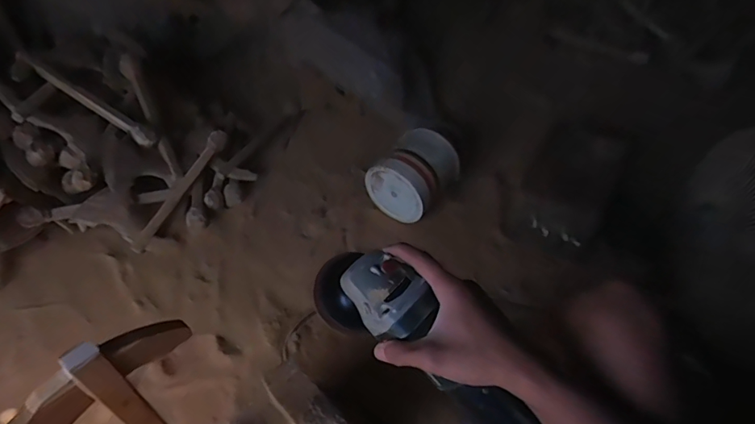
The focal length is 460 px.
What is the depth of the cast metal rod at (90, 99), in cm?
113.6
